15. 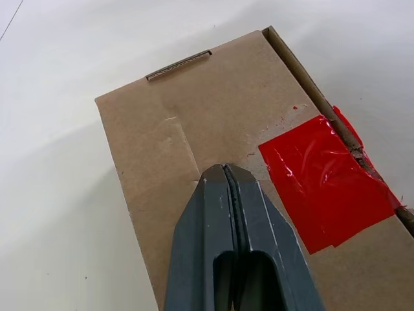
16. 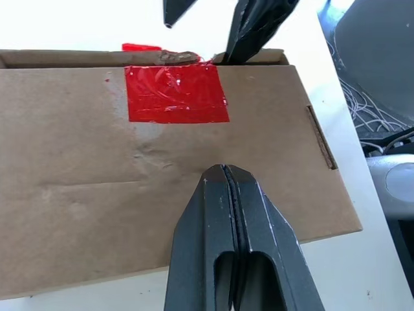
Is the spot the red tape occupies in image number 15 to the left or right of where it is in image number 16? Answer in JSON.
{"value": "right"}
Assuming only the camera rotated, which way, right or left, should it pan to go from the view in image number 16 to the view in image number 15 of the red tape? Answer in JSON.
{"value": "left"}
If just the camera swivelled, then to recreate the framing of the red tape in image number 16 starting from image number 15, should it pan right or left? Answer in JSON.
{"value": "right"}
